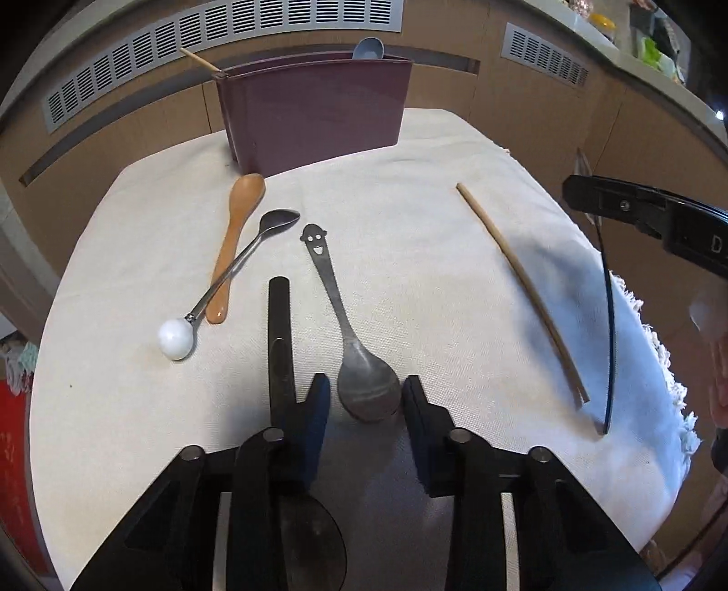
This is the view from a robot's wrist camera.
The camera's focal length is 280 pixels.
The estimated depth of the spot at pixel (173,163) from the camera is 0.259 meters.
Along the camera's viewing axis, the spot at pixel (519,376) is 0.131 meters out.
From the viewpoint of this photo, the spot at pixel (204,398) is 0.117 meters away.
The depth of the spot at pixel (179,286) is 0.154 meters.
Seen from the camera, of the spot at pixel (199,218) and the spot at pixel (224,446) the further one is the spot at pixel (199,218).
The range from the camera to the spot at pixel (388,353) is 0.137 meters.
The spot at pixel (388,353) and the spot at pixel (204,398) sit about 0.096 meters from each other.
